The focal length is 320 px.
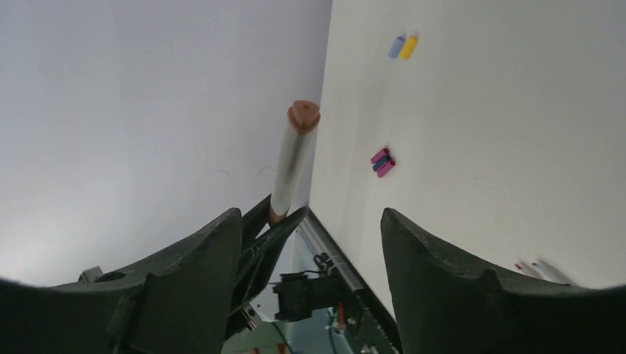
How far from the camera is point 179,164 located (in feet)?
2.540

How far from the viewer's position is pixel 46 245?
0.745 metres

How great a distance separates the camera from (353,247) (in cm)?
62.5

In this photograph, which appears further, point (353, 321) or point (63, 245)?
point (63, 245)

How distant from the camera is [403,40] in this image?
46.3 centimetres

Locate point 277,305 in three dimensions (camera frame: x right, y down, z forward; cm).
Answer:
(-7.2, 24.2, 59.6)

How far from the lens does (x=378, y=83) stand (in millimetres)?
531

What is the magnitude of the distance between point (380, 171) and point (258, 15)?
475 mm

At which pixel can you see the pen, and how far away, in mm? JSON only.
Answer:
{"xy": [291, 163], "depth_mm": 154}

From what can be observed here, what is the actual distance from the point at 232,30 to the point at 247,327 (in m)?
0.664

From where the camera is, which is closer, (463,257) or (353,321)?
(463,257)

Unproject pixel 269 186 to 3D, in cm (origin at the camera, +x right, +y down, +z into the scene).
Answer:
(-12.5, 2.5, 87.2)

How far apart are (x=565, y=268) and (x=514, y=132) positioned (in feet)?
0.417

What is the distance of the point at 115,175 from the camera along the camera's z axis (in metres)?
0.737

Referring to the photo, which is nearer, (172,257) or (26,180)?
(172,257)

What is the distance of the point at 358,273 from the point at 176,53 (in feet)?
1.983

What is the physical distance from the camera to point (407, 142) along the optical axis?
0.462m

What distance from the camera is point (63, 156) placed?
690 millimetres
